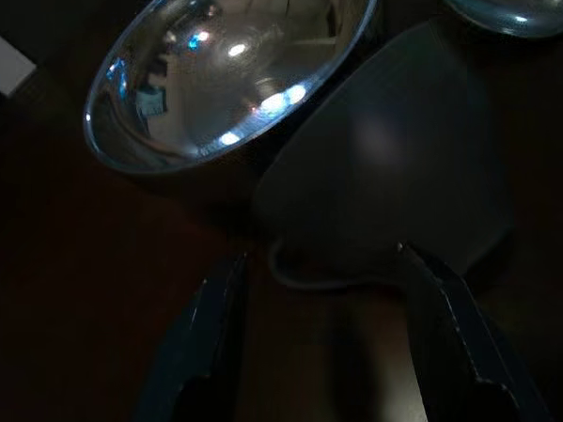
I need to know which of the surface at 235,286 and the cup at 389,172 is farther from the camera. the cup at 389,172
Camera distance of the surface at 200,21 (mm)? 219mm
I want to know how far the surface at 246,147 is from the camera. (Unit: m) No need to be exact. 0.11m
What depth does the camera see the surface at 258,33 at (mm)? 206mm
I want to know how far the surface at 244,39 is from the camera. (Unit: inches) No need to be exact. 8in
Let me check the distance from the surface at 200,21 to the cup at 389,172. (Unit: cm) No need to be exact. 17cm
